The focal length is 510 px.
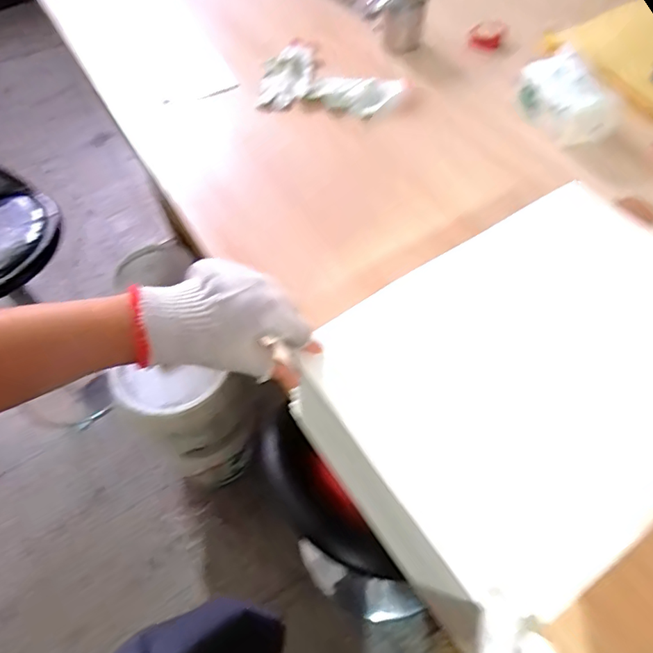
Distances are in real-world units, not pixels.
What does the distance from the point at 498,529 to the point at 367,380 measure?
15.5 centimetres

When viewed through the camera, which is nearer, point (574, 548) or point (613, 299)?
point (574, 548)

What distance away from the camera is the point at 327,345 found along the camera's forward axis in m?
0.457

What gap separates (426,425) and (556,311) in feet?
0.570

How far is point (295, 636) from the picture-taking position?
120.3cm

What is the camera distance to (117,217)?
1954mm

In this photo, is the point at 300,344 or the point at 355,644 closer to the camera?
the point at 300,344

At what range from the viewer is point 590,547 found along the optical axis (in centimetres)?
37.9

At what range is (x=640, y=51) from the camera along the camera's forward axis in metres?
0.913

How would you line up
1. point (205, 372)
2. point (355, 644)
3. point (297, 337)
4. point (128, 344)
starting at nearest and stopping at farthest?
point (128, 344)
point (297, 337)
point (205, 372)
point (355, 644)

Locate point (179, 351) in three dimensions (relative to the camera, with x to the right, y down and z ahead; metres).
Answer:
(-0.108, 0.018, 0.376)

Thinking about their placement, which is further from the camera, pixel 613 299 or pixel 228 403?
pixel 228 403

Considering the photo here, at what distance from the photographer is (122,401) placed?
1002 mm

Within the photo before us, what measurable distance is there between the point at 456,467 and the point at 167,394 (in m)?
0.726

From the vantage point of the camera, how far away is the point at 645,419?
435 millimetres

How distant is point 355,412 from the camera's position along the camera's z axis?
442 millimetres

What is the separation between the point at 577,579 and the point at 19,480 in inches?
57.46

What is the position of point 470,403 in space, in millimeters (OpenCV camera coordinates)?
(128, 68, 458)

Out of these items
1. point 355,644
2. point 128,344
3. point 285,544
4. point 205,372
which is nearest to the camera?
point 128,344

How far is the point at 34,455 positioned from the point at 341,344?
4.319ft

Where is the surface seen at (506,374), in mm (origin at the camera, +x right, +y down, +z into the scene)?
(164, 43, 470)

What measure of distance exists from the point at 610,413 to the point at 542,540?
0.431 ft

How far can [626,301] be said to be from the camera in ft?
1.627
